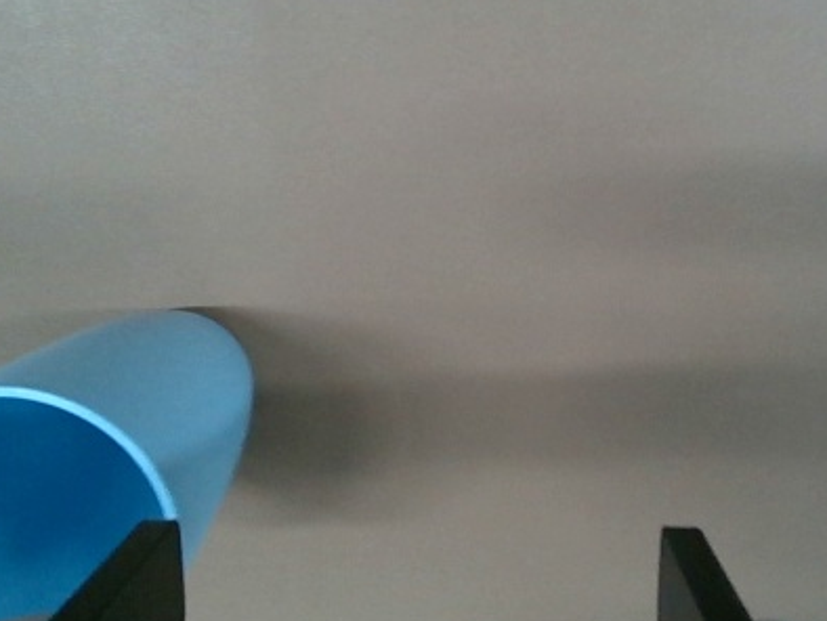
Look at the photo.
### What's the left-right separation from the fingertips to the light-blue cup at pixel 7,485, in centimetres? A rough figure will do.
13 cm to the left.

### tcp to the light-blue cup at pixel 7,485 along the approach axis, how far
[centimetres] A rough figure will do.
8 cm.

